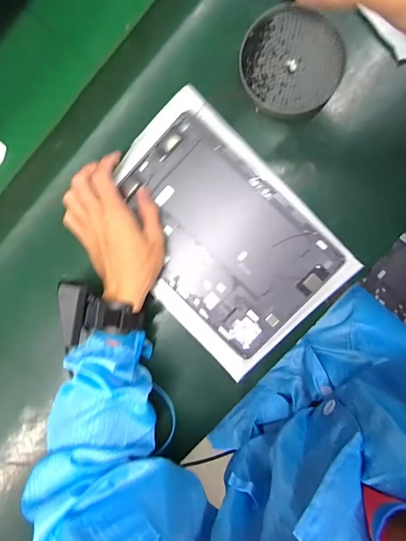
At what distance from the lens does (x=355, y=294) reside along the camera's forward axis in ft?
1.886

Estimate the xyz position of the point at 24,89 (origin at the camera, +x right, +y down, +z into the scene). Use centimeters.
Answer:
(-21.9, -22.1, 42.6)

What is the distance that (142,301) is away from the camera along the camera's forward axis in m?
0.383

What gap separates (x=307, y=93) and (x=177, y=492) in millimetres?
435

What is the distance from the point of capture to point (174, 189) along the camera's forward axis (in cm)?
41.3

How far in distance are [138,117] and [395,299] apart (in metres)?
0.785

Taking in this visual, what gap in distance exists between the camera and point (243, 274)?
0.414m

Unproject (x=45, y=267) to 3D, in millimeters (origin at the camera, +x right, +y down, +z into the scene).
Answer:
(-196, -4, 431)

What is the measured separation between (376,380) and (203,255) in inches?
9.92

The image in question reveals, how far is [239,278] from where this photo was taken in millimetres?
415

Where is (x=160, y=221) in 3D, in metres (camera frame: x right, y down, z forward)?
(-0.051, -0.058, 0.414)

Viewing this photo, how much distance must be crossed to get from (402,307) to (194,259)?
0.711 metres

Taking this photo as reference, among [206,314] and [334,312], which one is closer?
[206,314]

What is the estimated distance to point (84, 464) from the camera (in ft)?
1.120

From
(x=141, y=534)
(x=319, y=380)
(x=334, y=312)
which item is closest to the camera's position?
(x=141, y=534)

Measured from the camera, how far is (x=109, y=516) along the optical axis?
30.6 centimetres

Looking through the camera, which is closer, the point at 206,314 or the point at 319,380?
the point at 206,314

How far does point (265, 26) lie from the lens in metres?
0.390

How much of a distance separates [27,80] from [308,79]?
335mm

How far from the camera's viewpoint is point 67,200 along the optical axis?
386 millimetres

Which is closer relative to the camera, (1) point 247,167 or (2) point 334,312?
(1) point 247,167

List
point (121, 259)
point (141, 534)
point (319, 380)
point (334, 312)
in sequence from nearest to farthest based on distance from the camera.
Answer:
1. point (141, 534)
2. point (121, 259)
3. point (319, 380)
4. point (334, 312)

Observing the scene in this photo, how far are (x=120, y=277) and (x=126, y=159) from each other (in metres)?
0.140
